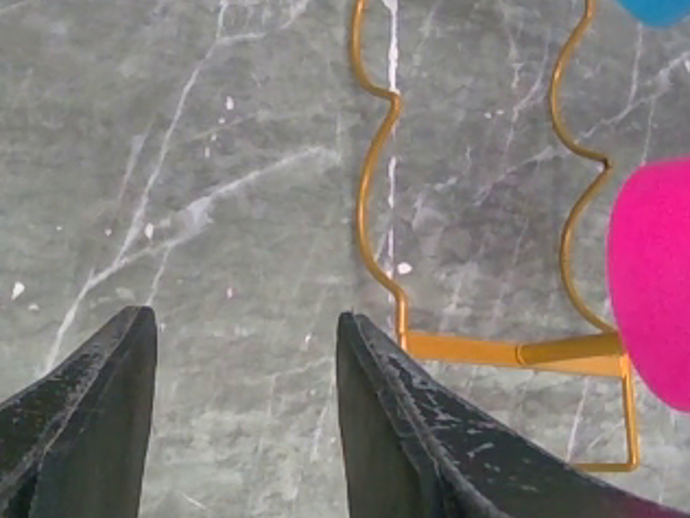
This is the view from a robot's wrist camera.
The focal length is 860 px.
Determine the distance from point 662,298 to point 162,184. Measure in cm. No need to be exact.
23 cm

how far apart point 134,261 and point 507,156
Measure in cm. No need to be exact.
25 cm

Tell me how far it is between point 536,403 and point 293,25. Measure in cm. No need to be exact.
25 cm

